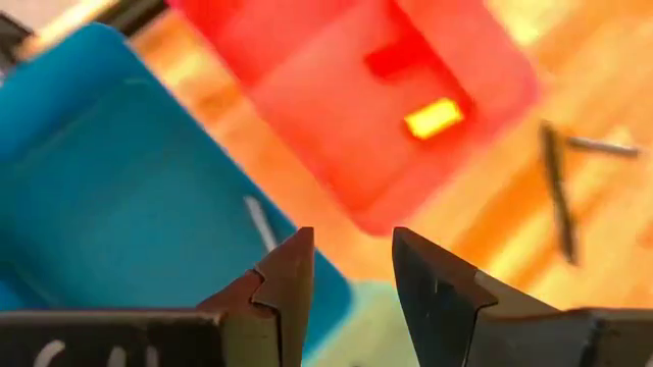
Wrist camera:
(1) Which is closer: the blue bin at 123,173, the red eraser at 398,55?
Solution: the blue bin
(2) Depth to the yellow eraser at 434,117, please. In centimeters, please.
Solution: 30.3 cm
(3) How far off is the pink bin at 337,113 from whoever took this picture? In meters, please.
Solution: 0.297 m
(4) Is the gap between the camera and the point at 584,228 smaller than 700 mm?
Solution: yes
